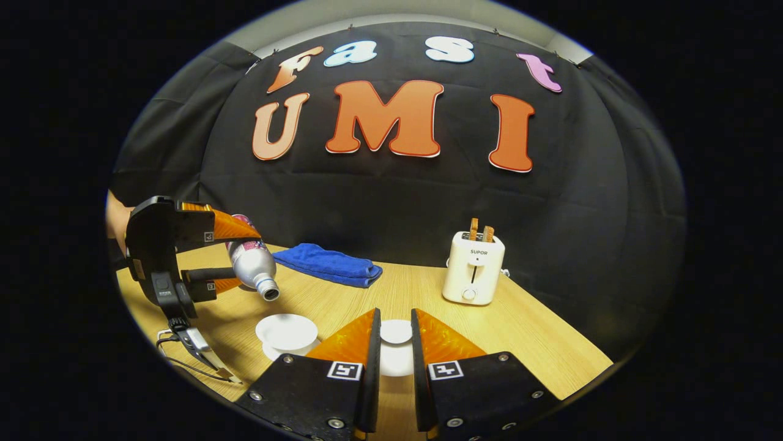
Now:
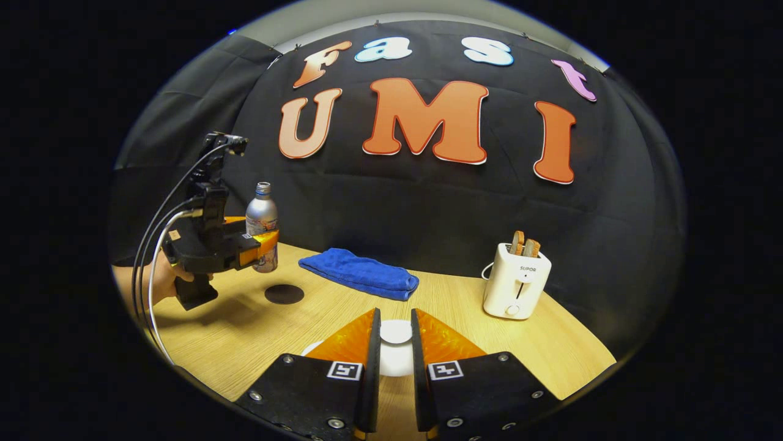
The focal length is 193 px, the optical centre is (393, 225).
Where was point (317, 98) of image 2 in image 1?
[287, 102]
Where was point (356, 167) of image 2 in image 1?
[321, 165]
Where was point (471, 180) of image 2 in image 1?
[427, 173]
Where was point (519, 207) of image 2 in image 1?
[476, 197]
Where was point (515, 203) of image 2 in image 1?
[471, 193]
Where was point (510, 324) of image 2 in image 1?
[469, 310]
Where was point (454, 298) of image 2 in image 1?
[414, 285]
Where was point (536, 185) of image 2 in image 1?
[493, 174]
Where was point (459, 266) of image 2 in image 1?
[419, 255]
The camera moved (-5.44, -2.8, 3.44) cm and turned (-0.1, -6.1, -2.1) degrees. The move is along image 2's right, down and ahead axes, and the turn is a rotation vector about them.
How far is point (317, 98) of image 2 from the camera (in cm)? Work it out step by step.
Match in image 1: (287, 102)
Lens distortion: too large to triangulate
Estimated depth ≈ 51.3 cm
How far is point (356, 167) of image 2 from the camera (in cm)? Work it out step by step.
Match in image 1: (321, 165)
Lens distortion: too large to triangulate
Estimated depth ≈ 54.0 cm
